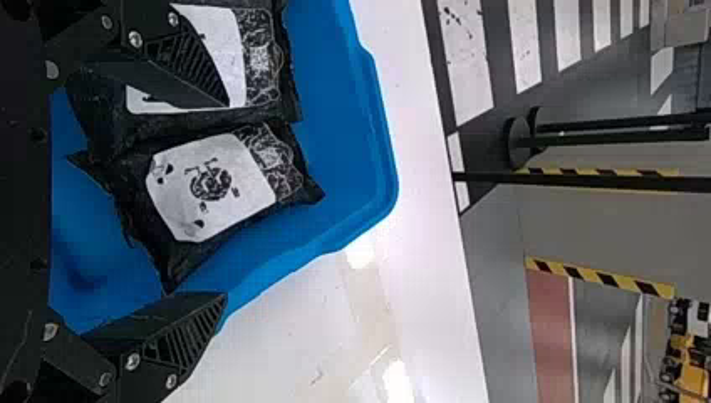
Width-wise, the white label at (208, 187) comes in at 6.2 centimeters.
